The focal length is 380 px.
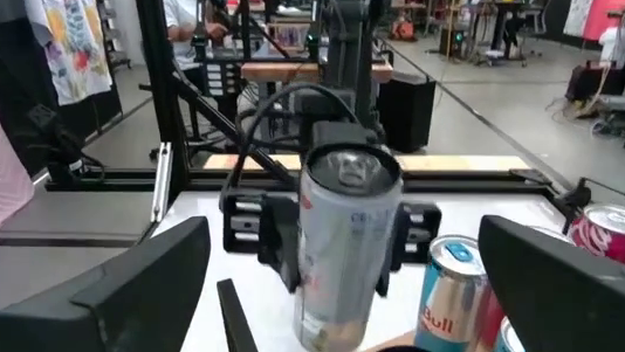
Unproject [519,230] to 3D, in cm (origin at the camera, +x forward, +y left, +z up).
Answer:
(9.7, -5.2, -1.4)

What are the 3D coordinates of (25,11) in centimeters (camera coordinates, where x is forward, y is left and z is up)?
(303.8, 232.5, 133.5)

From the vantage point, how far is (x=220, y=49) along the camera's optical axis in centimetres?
238.8

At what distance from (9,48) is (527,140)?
4.19 meters

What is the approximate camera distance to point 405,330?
45.6cm

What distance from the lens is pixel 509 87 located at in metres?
4.75

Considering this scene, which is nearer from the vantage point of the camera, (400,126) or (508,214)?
(508,214)

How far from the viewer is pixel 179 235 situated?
0.298 feet

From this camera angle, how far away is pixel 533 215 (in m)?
0.68

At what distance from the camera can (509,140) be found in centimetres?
322.3

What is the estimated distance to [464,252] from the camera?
30.8cm

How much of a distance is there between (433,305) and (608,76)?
468.9 cm

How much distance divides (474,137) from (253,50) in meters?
1.98

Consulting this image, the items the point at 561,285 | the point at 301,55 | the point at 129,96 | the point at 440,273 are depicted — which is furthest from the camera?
the point at 129,96

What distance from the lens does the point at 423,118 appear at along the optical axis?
293.1 cm

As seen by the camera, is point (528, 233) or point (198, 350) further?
point (198, 350)

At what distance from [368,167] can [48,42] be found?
3.85m

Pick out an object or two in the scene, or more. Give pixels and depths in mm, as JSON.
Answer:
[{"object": "tall white can", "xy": [338, 247], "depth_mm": 212}]
